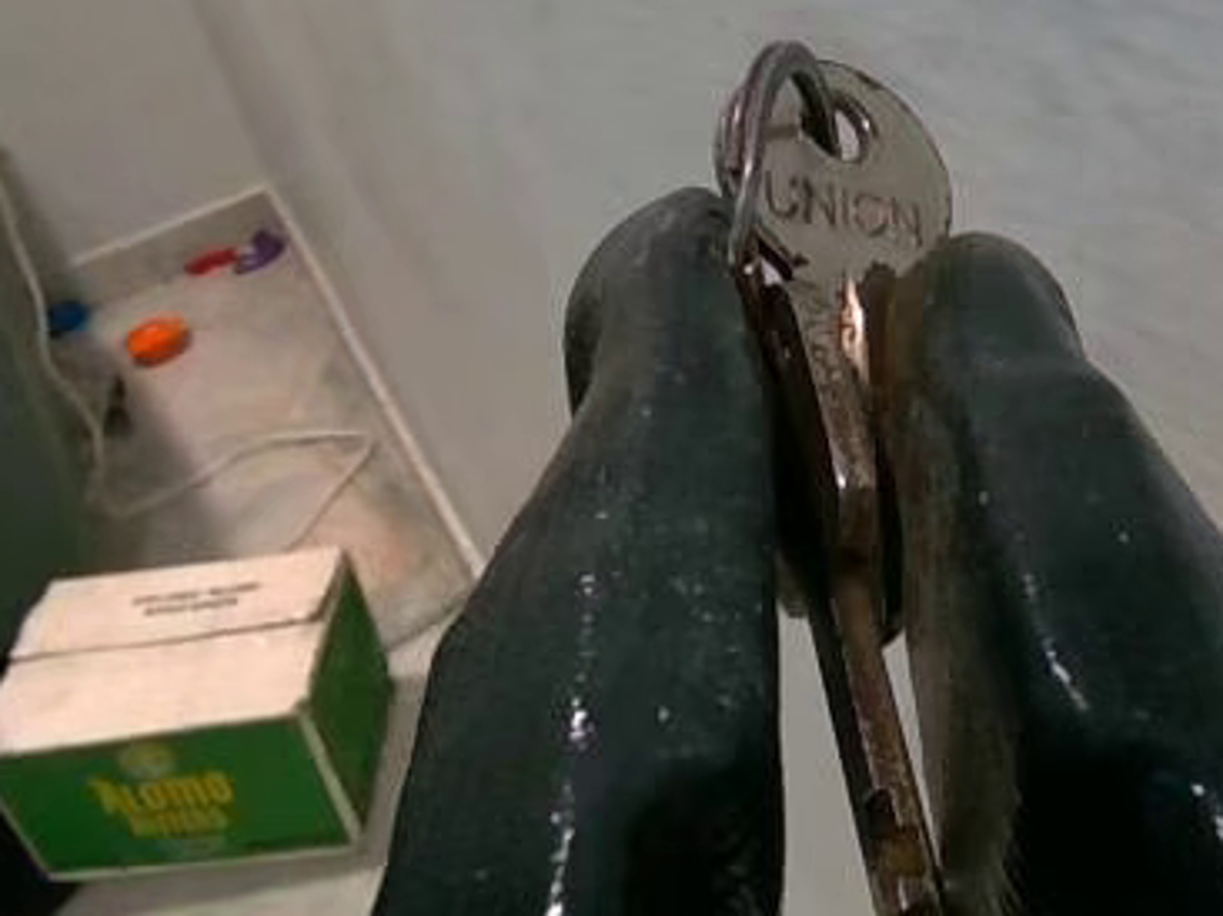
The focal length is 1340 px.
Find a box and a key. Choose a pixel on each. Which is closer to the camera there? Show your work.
Box: at (188, 723), depth ≈ 94.7 cm
Key: at (837, 192), depth ≈ 10.8 cm
Depths: 10.8 < 94.7
Closer to the camera: key
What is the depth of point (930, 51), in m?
0.18
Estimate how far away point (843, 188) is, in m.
0.11
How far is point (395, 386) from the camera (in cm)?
120.2
